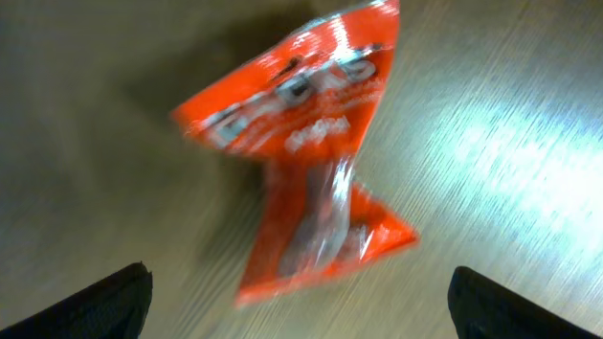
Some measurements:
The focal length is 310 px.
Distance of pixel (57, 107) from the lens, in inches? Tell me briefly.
Maybe 7.4 inches.
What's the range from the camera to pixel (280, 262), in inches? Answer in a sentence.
I'd estimate 6.0 inches.
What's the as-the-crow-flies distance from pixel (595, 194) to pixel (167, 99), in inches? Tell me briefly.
Around 12.1 inches, point to point.
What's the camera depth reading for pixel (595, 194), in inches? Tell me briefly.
Around 9.0 inches.
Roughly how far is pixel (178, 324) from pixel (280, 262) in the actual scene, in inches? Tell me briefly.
Best guess: 4.9 inches.
